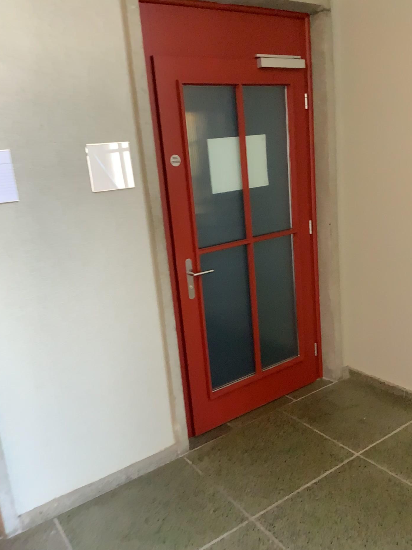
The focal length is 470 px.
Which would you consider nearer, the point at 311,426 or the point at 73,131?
the point at 73,131

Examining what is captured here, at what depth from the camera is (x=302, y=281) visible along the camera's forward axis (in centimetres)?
315

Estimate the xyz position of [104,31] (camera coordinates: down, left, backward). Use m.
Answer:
(-1.09, 0.45, -2.10)

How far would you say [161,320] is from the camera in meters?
2.49

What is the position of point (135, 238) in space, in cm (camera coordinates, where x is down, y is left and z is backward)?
(-18, 35, -234)

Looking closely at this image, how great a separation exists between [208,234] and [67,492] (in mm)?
1517

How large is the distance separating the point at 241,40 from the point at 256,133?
504 millimetres

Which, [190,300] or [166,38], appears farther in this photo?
[190,300]

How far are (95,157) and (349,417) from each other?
207cm

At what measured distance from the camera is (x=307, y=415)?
9.55 feet

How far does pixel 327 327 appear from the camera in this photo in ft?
10.9

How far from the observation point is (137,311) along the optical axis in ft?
7.90

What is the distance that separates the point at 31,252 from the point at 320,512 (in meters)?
1.73

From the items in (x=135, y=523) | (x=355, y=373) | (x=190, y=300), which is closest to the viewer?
(x=135, y=523)

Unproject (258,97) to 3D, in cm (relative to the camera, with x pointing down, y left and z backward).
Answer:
(-102, -31, -271)

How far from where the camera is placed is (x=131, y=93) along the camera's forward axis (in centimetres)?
220

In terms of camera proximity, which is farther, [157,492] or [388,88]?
[388,88]

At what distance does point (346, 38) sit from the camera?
2.80 meters

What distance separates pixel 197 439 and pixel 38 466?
913mm

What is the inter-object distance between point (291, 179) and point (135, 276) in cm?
125

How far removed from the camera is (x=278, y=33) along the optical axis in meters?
2.74

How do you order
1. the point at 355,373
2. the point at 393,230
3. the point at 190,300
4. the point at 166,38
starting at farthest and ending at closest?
1. the point at 355,373
2. the point at 393,230
3. the point at 190,300
4. the point at 166,38

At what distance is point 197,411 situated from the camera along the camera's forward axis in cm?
277
